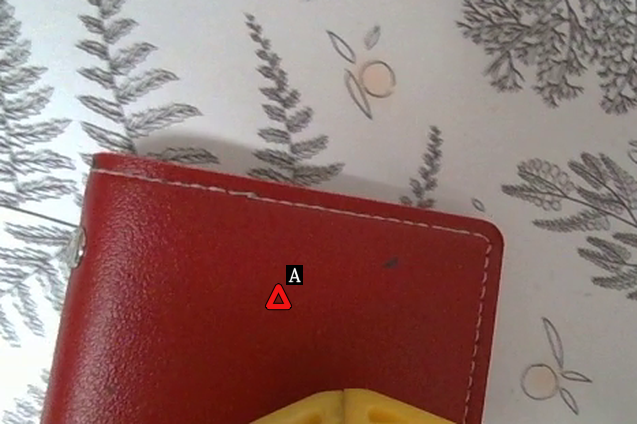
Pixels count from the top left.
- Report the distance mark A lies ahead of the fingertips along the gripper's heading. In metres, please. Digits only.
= 0.014
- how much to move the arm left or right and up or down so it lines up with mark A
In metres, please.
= left 0.012, then up 0.016
